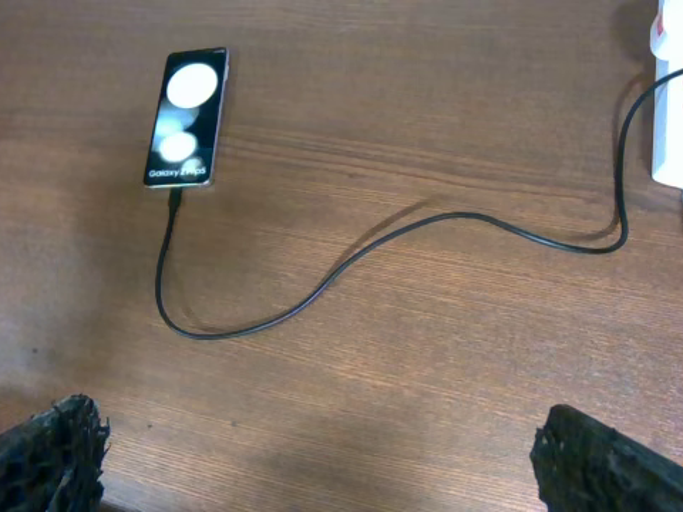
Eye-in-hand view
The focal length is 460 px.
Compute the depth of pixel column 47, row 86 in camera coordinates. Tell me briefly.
Maybe 0.519 m.
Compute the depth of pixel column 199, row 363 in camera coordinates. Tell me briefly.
Maybe 0.381 m.
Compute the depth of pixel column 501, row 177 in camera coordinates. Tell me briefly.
Maybe 0.403 m.
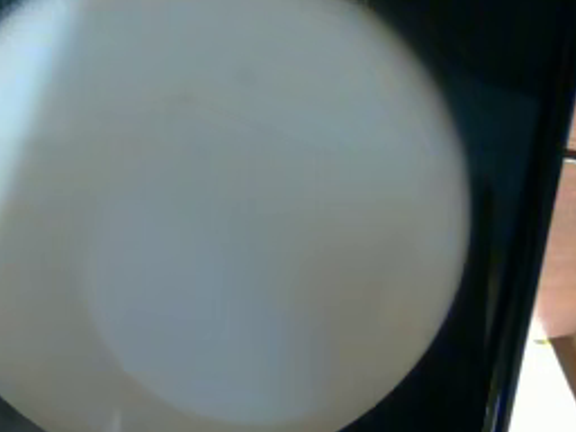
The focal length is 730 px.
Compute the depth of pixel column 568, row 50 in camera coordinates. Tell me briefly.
Maybe 0.074 m.
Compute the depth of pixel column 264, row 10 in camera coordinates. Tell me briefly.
Maybe 0.068 m.
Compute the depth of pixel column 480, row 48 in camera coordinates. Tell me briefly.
Maybe 0.072 m.
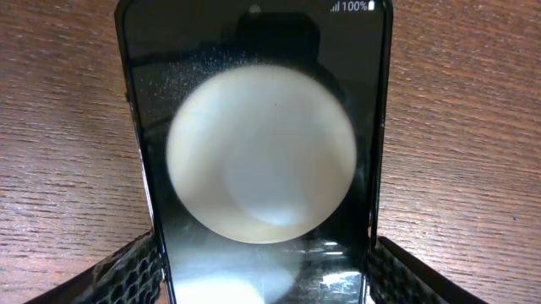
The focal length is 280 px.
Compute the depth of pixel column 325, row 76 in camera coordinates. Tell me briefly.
Maybe 0.076 m.
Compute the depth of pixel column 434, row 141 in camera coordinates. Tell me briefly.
Maybe 0.091 m.
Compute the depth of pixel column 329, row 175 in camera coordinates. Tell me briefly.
Maybe 0.083 m.
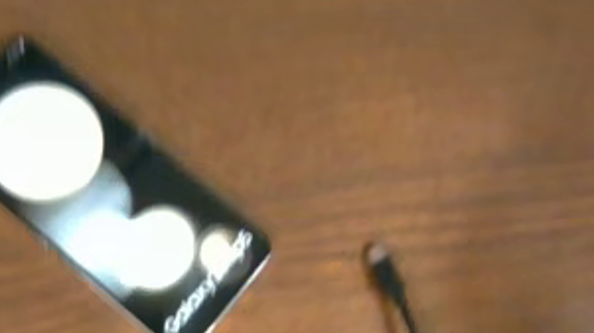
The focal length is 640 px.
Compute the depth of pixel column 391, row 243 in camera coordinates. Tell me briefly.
Maybe 0.329 m.
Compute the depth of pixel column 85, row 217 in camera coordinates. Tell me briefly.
Maybe 0.288 m.
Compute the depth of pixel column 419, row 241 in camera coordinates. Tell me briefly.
Maybe 0.333 m.
